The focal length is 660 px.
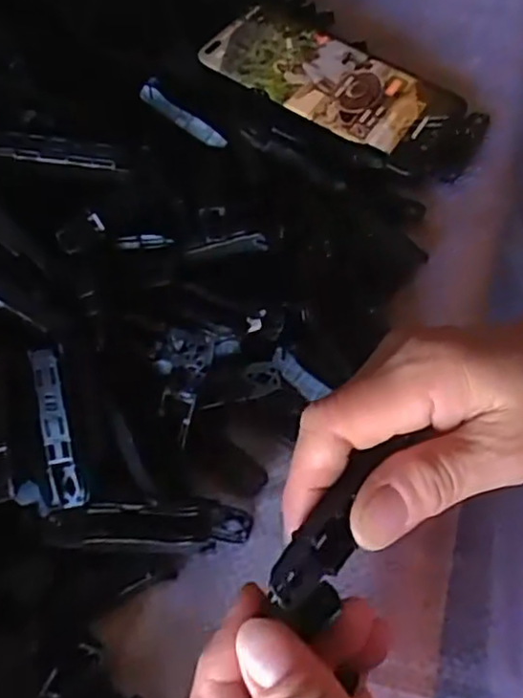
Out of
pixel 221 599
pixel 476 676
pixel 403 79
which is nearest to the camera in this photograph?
pixel 476 676

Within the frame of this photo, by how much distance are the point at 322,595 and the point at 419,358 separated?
0.076 metres

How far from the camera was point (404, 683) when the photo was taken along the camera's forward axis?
0.827 feet

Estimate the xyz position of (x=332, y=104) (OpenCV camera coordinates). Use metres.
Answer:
(0.043, -0.149, 0.385)

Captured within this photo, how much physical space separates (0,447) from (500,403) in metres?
0.186

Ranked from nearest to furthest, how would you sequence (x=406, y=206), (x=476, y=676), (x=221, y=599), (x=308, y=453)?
(x=308, y=453) < (x=476, y=676) < (x=221, y=599) < (x=406, y=206)

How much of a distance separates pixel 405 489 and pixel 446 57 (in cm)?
34.6

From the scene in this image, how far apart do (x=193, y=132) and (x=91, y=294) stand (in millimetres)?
109

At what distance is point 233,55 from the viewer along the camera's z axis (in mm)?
401

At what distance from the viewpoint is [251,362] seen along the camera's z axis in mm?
308

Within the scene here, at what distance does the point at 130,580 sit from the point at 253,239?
151 millimetres

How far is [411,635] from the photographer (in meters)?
0.258

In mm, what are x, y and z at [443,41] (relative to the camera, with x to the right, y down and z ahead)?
(130, -221, 439)

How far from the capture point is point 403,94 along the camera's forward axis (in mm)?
394

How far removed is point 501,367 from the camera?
0.678 ft

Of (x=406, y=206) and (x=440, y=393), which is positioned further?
(x=406, y=206)

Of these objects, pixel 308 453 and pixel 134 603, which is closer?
pixel 308 453

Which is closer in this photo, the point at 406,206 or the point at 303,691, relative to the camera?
the point at 303,691

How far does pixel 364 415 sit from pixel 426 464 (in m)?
0.024

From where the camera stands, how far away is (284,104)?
1.261ft

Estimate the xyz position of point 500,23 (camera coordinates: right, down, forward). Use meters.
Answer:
(0.177, -0.242, 0.448)

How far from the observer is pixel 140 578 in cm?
28.1

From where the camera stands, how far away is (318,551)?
7.94 inches
